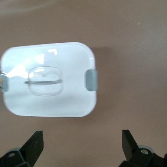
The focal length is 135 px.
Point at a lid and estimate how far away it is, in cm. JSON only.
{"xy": [66, 100], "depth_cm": 44.3}
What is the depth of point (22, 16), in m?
0.590
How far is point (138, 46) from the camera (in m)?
0.525
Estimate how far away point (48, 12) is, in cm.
56.8
